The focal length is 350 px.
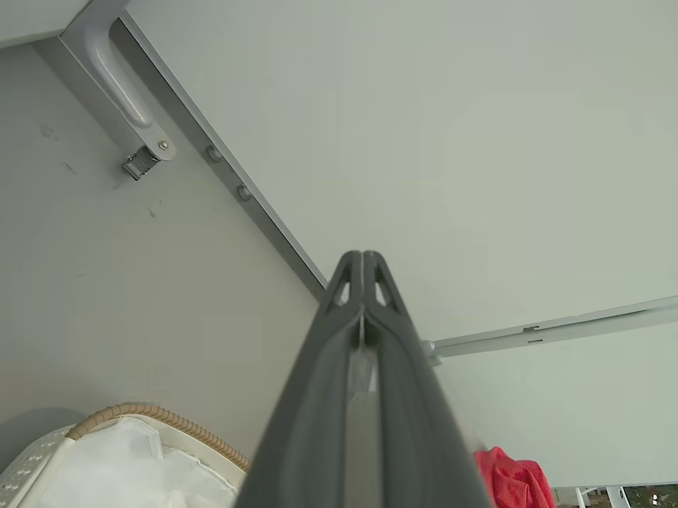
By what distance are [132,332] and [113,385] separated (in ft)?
0.236

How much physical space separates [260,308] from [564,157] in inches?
24.62

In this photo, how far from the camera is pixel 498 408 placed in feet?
3.309

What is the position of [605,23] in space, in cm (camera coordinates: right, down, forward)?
(35.0, -30.3, 41.3)

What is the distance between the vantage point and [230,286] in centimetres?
67.4

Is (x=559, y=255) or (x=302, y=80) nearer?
(x=302, y=80)

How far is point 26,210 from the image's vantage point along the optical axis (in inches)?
16.65

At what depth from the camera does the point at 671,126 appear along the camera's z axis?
468 mm

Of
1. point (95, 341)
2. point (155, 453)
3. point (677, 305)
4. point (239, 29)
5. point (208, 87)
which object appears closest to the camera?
point (155, 453)

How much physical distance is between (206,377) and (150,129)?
0.403 metres

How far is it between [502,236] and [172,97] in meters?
0.702

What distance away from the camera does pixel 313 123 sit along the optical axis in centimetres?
58.7

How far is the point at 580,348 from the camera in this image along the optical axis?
800mm

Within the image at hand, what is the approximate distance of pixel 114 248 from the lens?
506 mm

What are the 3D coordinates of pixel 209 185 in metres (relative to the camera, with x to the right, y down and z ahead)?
(-0.260, -0.138, 0.698)

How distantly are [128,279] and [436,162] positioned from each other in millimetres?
522

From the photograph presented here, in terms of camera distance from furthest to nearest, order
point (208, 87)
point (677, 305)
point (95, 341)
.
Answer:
1. point (677, 305)
2. point (208, 87)
3. point (95, 341)

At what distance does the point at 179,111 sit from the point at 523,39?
2.025ft

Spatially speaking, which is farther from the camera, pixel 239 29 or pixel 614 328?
pixel 614 328

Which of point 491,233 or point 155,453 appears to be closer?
point 155,453

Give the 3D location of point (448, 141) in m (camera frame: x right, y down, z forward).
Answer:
(0.183, -0.188, 0.559)

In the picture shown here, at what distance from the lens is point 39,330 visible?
405 millimetres

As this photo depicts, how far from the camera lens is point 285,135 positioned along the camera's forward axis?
2.000 feet
